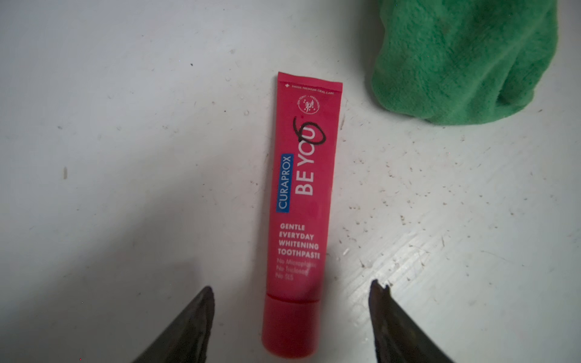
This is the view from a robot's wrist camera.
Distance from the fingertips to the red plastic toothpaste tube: 1.6 in.
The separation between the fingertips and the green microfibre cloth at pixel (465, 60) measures 5.3 in.
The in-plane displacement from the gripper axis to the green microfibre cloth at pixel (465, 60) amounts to 3.3 in to the right and 3.6 in up.
